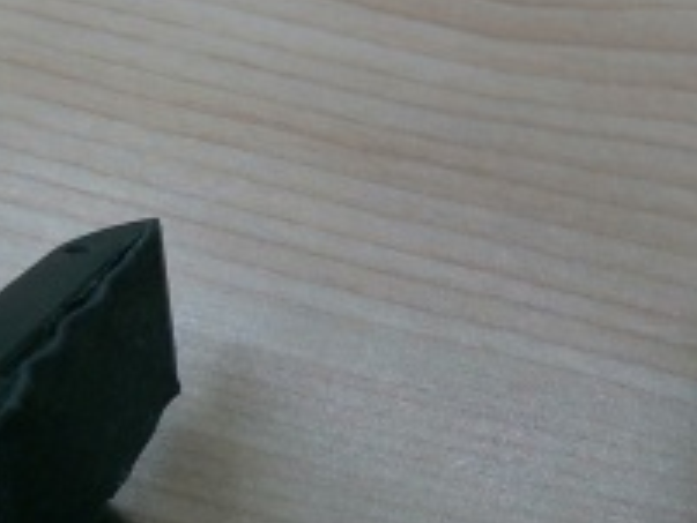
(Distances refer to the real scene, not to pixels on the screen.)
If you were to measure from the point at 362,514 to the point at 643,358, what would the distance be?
0.044 meters

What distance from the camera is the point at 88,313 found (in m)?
0.073

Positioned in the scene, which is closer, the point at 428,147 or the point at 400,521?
the point at 400,521

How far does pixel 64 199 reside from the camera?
0.125 metres

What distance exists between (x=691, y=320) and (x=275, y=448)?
62mm

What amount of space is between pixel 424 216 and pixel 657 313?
0.124ft

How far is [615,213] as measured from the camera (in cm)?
11.4

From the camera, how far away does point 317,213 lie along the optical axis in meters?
0.119

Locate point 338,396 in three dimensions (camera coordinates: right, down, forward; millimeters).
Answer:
(-1, 19, 107)

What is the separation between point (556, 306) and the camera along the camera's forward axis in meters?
0.109

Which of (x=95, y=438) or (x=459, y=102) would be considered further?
(x=459, y=102)

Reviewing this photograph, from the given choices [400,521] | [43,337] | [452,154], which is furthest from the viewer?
[452,154]

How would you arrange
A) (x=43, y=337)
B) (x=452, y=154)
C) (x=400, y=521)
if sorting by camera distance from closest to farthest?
(x=43, y=337)
(x=400, y=521)
(x=452, y=154)

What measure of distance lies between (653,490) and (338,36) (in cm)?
9.0

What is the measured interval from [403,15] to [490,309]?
0.192 ft

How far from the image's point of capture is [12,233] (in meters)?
0.123

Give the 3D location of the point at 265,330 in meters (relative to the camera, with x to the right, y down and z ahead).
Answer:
(-0.012, 0.010, 0.112)

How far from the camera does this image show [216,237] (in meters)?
0.119

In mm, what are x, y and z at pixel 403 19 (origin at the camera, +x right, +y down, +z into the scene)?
(10, -44, 134)

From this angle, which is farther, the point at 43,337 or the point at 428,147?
the point at 428,147

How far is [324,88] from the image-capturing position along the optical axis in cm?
12.9

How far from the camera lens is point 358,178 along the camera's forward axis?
121 mm
